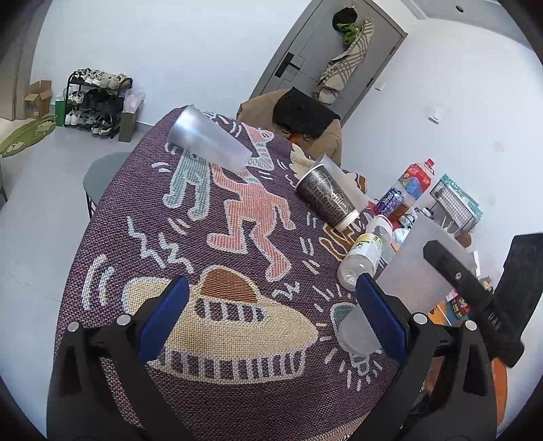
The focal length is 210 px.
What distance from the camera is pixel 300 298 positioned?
0.893ft

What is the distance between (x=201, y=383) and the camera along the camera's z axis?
142mm

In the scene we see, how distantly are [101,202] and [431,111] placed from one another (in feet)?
5.383

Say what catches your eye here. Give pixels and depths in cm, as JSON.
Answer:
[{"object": "cloth", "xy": [136, 237], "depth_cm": 20.1}]

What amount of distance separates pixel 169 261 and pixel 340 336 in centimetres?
24.8

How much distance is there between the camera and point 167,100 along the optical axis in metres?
1.408

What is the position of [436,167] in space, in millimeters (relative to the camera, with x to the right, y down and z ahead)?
(971, -300, 920)

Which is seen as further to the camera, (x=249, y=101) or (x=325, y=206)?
(x=249, y=101)

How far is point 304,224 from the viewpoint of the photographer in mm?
407

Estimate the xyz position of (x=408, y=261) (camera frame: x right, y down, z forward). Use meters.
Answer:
(0.119, 0.038, 0.152)

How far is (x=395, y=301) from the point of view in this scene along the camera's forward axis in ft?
0.270

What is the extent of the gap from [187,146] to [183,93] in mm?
1505

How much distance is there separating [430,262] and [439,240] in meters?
0.021

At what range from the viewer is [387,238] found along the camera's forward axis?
1.455 feet

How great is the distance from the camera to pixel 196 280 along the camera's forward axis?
216 mm

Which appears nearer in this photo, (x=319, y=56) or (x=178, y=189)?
(x=178, y=189)

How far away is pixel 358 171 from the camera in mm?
1547

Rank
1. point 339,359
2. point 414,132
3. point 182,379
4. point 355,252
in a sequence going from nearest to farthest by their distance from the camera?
point 182,379, point 339,359, point 355,252, point 414,132
